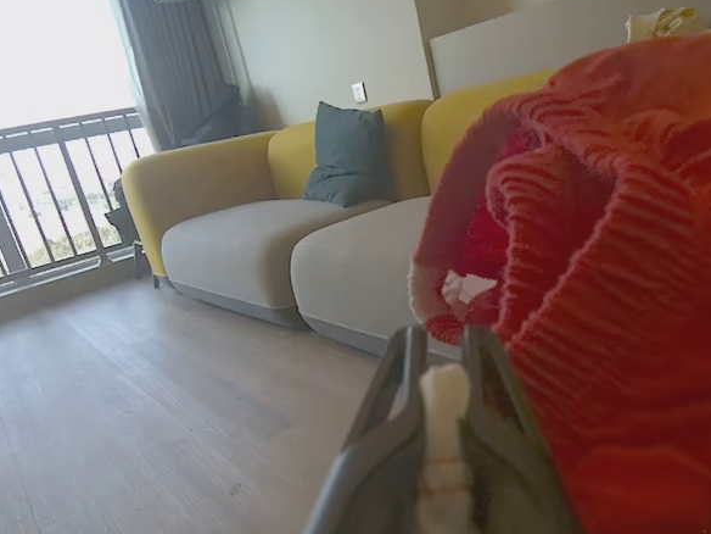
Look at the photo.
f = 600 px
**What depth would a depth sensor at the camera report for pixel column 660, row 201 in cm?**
11 cm

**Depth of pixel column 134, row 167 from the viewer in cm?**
273 cm

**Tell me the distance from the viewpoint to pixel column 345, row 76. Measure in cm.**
270 cm

